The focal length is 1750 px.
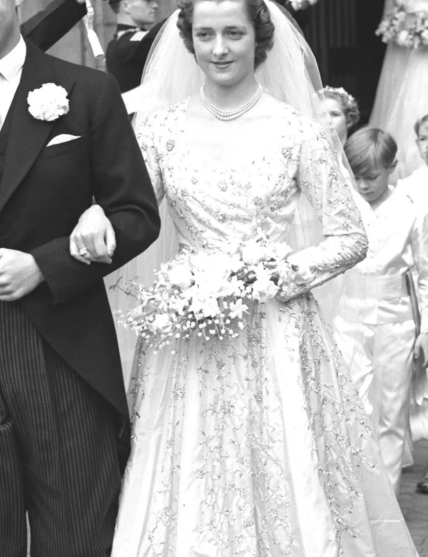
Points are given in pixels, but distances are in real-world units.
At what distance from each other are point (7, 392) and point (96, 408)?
241 millimetres

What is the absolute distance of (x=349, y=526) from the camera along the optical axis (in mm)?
4691

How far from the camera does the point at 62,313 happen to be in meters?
4.39

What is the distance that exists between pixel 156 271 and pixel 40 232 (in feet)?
1.77

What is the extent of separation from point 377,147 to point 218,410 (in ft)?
8.16

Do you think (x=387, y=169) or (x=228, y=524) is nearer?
(x=228, y=524)

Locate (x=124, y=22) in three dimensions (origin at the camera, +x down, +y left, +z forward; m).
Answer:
(-1.33, 0.46, 9.08)

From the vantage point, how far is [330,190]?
4.68m

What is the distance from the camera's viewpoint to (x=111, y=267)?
4.33 m

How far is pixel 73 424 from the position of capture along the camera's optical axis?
4427mm

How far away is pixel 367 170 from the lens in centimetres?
674

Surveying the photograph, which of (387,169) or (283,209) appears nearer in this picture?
(283,209)

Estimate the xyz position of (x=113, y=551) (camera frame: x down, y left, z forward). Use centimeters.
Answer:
(70, 26, 447)

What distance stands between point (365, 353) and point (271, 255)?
82.6 inches

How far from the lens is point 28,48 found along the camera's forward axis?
14.8ft

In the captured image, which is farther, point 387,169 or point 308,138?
point 387,169

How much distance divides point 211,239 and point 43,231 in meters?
0.48

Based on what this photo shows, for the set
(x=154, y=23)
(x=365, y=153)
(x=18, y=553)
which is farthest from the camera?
(x=154, y=23)

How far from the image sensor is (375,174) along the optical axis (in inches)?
266

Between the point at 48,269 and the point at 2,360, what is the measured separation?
0.92 feet

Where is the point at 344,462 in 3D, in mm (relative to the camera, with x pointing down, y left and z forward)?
(492, -349, 4689)

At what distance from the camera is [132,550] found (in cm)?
444

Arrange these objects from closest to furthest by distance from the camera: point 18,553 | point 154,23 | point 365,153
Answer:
point 18,553
point 365,153
point 154,23
